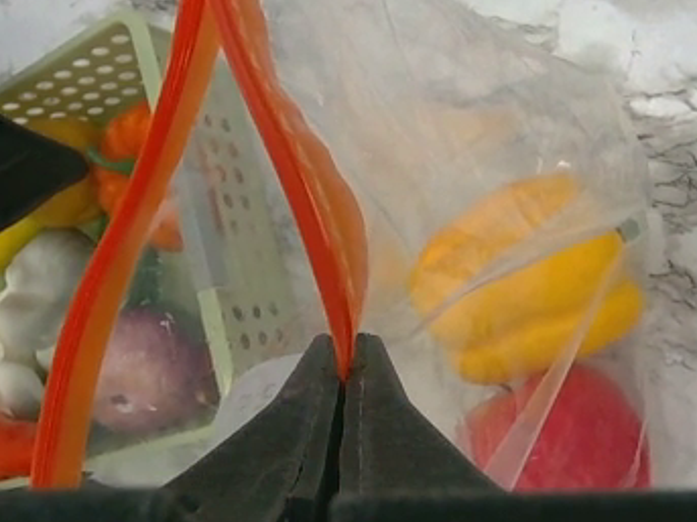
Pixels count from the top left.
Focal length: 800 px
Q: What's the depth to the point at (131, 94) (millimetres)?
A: Seen from the camera, the point at (131, 94) lies at a depth of 460 millimetres.
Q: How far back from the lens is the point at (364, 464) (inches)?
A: Seen from the camera, the point at (364, 464) lies at a depth of 3.4 inches.
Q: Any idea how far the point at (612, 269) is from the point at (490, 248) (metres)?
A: Taking depth into account, the point at (612, 269) and the point at (490, 248) are 0.049 metres apart.
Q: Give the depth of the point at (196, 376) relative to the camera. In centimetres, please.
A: The camera sees the point at (196, 376) at a depth of 42.5 centimetres.
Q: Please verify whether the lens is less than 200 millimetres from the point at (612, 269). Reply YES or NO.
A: NO.
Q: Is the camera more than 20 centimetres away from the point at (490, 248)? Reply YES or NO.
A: YES.
